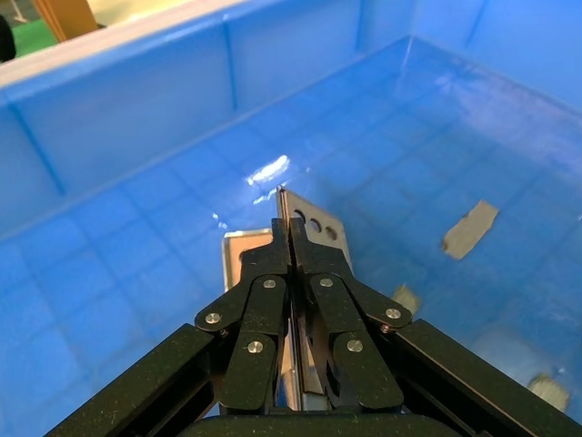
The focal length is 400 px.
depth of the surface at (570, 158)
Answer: Approx. 0.260 metres.
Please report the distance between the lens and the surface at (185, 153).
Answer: Approx. 0.259 metres.
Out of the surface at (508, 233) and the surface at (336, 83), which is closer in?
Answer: The surface at (508, 233).
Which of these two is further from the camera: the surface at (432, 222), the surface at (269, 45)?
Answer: The surface at (269, 45).
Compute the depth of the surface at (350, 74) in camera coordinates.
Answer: Approx. 0.320 metres.
